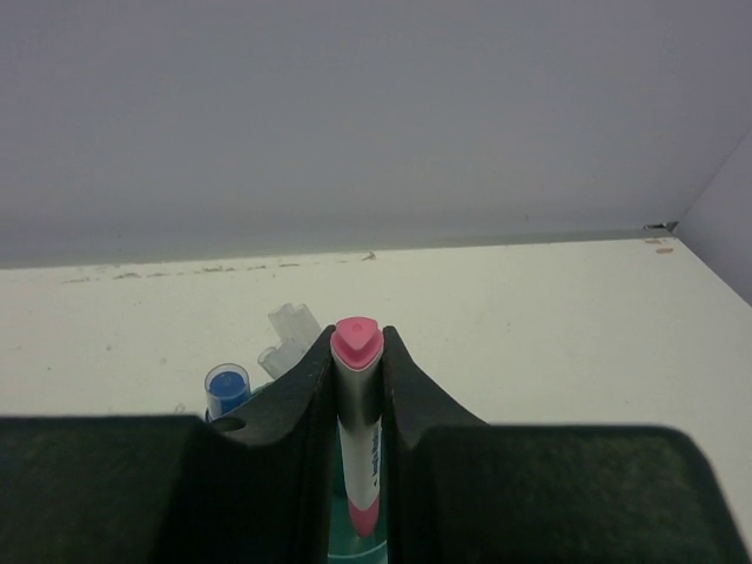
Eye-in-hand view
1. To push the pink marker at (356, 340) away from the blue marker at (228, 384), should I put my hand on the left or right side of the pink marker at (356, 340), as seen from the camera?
left
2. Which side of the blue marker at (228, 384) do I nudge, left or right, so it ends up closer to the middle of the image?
left
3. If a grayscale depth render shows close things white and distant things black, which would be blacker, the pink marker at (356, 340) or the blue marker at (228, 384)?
the blue marker
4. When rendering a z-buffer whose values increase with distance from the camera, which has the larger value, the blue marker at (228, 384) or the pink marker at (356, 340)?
the blue marker
